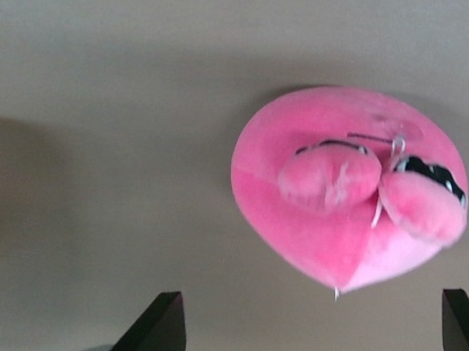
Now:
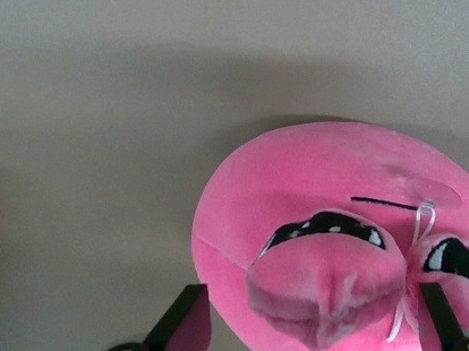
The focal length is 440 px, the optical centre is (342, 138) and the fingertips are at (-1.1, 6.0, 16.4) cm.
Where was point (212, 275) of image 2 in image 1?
[248, 195]
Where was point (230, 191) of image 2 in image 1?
[260, 133]
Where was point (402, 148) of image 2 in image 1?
[385, 104]
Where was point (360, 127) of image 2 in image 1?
[355, 89]
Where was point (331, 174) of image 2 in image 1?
[333, 119]
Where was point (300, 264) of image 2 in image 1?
[314, 161]
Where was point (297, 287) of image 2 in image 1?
[312, 174]
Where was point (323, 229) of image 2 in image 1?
[329, 146]
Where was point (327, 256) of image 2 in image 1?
[330, 155]
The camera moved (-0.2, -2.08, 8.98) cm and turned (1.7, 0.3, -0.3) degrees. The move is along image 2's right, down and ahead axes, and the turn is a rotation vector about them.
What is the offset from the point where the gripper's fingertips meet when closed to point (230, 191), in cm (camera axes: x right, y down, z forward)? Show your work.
Same point in image 1: (260, 133)
Lens distortion: small
Without the rotation = (260, 133) rotated by (-1.7, -0.3, 0.3) degrees = (258, 146)
Disparity in y = 146 - 191 = -45 px
Pixels from centre = 146 - 138 = 8 px
Depth = (focal length · move down - pixels from centre · move ahead) / disparity = (440 · (-2.08) - 8 · 8.98) / (-45) = (-915.2 - 71.84) / (-45) = -987.04 / (-45) = 21.9 cm
Right of the camera = (x - centre x) · depth / focal length = (230 - 342) · 21.9 / 440 = -5.6 cm
Down from the camera = (y - centre y) · depth / focal length = (191 - 138) · 21.9 / 440 = 2.6 cm
Offset = (right, down, depth) - fingertips = (-5.6, 2.6, 21.9) - (-1.1, 6.0, 16.4) = (-4.5, -3.4, 5.5) cm
Is that point where the fingertips would close? no
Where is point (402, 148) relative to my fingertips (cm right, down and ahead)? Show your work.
Same point in image 1: (385, 104)
Lens distortion: small
Without the rotation = (385, 104) rotated by (-1.7, -0.3, 0.3) degrees = (383, 117)
Disparity in y = 117 - 148 = -31 px
Pixels from centre = 117 - 138 = -21 px
Depth = (focal length · move down - pixels from centre · move ahead) / disparity = (440 · (-2.08) - (-21) · 8.98) / (-31) = (-915.2 - (-188.58)) / (-31) = -726.62 / (-31) = 23.4 cm
Right of the camera = (x - centre x) · depth / focal length = (402 - 342) · 23.4 / 440 = 3.2 cm
Down from the camera = (y - centre y) · depth / focal length = (148 - 138) · 23.4 / 440 = 0.5 cm
Offset = (right, down, depth) - fingertips = (3.2, 0.5, 23.4) - (-1.1, 6.0, 16.4) = (4.3, -5.5, 7.0) cm
Is that point where the fingertips would close? no
